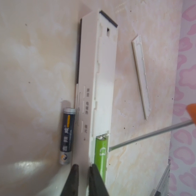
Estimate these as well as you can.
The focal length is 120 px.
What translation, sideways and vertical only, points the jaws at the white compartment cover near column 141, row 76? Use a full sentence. Relative to where the gripper currently aims, the white compartment cover near column 141, row 76 lies 0.106 metres to the right and 0.037 metres up.
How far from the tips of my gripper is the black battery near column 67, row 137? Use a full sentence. The Euclidean distance from the gripper fingertips to the black battery near column 67, row 137 is 0.028 metres.
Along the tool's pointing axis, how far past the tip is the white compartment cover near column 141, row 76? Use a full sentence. Moving straight along its axis, the tool tip reaches the level of the white compartment cover near column 141, row 76 after 0.143 metres.
